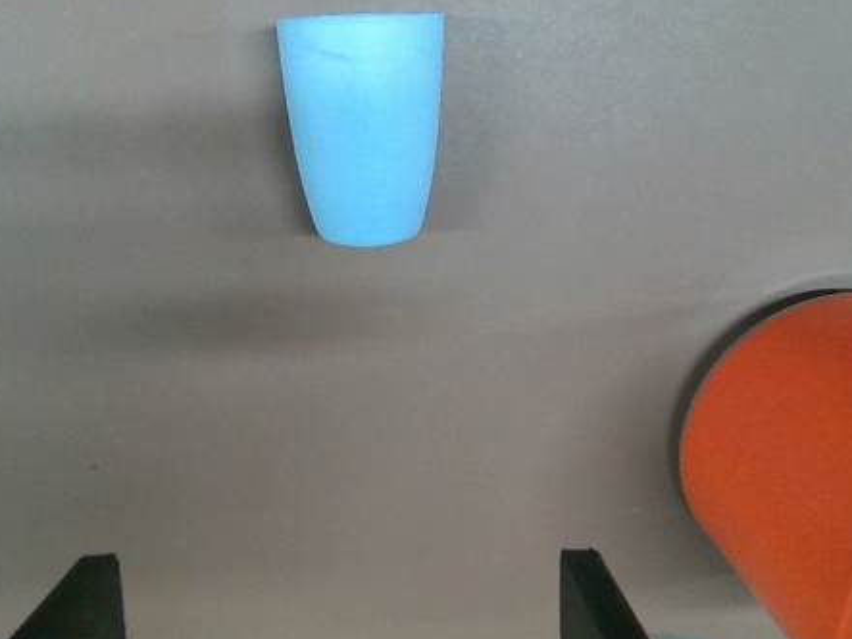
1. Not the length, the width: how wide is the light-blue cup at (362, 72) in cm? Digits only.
6.8
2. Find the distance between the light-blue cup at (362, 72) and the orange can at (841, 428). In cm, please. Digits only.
25.7
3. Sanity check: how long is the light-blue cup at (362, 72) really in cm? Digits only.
10.4
